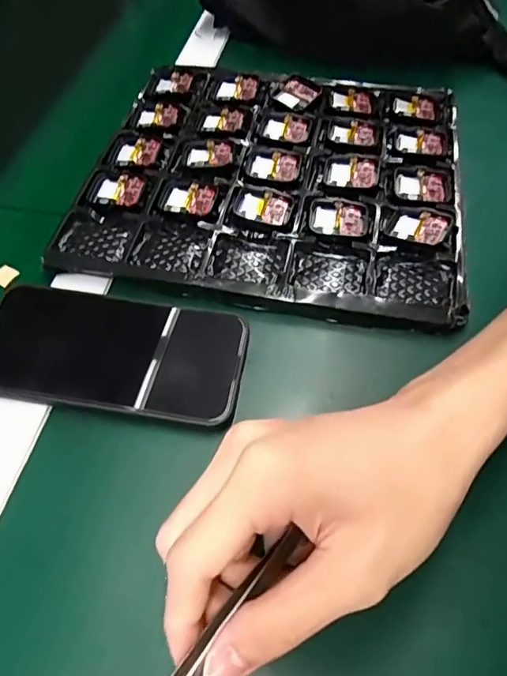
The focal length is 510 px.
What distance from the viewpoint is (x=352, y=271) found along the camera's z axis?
1.155ft

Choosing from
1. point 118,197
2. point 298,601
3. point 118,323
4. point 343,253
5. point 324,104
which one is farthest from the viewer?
point 324,104

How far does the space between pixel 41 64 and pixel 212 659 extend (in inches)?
47.00

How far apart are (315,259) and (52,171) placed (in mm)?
882

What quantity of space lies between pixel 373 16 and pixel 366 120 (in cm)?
9.8

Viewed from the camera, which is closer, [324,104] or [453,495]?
[453,495]

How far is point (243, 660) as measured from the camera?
0.191 m

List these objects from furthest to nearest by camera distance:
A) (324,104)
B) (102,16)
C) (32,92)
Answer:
(102,16) > (32,92) > (324,104)

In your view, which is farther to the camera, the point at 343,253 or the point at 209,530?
the point at 343,253

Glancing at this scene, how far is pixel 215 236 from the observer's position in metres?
0.367

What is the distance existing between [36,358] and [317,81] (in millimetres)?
359

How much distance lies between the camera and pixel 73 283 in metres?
0.370

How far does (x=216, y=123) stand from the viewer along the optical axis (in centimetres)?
44.6

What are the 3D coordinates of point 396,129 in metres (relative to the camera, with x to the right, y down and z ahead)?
(0.121, -0.177, 0.435)

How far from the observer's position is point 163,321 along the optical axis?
0.325m

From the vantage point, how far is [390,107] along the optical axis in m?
0.453

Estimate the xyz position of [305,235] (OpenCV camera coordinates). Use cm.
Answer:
(3.7, -7.3, 36.7)

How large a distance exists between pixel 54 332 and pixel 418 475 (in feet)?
0.717

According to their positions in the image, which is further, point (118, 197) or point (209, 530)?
point (118, 197)

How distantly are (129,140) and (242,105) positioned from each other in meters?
0.104

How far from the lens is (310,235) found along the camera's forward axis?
367mm

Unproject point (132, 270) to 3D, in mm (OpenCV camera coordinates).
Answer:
(-83, -46, 349)

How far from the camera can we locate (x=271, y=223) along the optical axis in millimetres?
375
